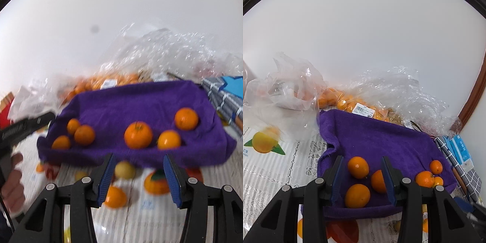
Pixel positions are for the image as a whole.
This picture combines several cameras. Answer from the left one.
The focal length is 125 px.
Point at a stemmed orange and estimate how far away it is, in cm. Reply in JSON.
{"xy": [138, 135], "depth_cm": 17.8}
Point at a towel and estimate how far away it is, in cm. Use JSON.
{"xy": [136, 105], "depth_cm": 29.3}
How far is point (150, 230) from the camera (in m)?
0.11
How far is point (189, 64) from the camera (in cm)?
33.5
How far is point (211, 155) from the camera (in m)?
0.14
